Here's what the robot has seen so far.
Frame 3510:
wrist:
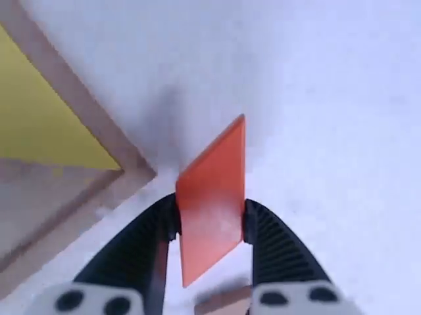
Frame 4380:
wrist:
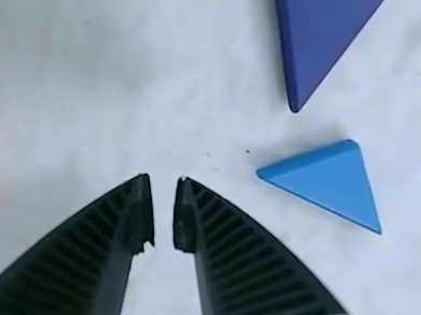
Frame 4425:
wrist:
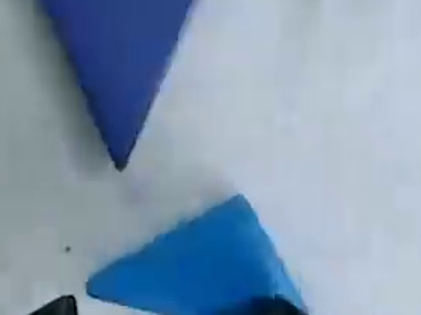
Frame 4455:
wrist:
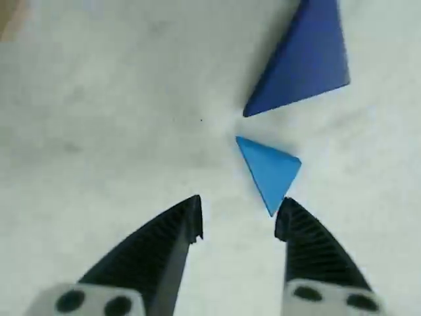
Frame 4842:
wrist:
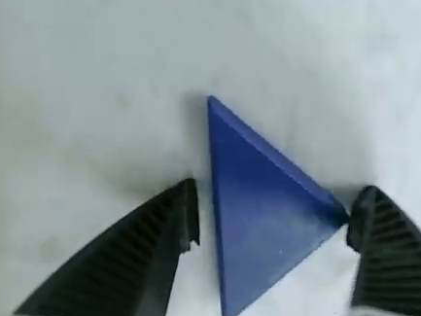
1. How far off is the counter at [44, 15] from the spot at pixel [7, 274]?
Roughly 7.7 cm.
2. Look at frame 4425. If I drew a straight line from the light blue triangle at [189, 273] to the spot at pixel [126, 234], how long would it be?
Approximately 1.6 cm.
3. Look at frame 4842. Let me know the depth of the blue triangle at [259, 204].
Maybe 11.4 cm.
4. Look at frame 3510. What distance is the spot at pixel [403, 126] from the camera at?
Looks like 14.8 cm.
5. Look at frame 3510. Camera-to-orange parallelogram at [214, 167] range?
11.1 cm.
